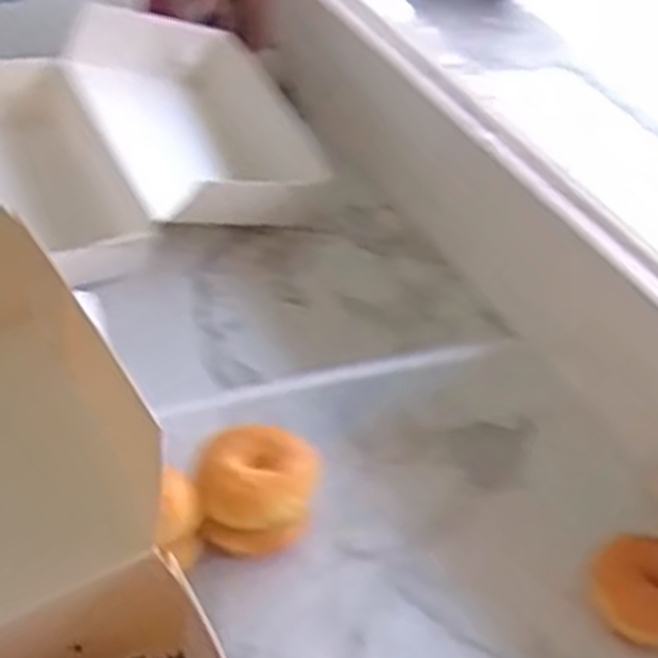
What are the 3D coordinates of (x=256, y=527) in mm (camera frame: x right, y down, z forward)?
(-40, 110, 585)

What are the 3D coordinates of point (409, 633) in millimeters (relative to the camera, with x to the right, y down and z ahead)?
(44, 166, 579)

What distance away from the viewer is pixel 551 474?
668 mm

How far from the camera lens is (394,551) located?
62.3 cm

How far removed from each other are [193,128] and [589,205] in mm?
374

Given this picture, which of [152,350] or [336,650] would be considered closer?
[336,650]

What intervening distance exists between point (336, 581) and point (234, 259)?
296mm

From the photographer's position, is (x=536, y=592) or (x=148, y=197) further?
(x=148, y=197)

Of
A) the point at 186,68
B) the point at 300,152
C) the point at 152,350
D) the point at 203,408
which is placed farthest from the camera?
the point at 300,152

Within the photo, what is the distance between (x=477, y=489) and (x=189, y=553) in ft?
0.643

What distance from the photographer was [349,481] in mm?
666

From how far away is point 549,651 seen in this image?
581 millimetres

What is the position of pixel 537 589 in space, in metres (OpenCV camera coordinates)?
(0.119, 0.148, 0.603)

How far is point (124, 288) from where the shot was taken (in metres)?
0.757

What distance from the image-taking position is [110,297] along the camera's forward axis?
2.442 ft

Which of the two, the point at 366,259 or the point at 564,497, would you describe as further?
the point at 366,259

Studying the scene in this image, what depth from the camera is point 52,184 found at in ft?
2.929

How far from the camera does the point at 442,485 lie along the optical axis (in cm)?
67.6

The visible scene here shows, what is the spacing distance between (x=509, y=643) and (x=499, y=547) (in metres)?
0.061

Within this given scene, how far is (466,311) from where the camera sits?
30.68 inches

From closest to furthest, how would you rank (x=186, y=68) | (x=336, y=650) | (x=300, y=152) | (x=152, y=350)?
(x=336, y=650)
(x=152, y=350)
(x=186, y=68)
(x=300, y=152)

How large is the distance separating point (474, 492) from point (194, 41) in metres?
0.435

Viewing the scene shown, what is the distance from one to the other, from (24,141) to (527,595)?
53.5 cm
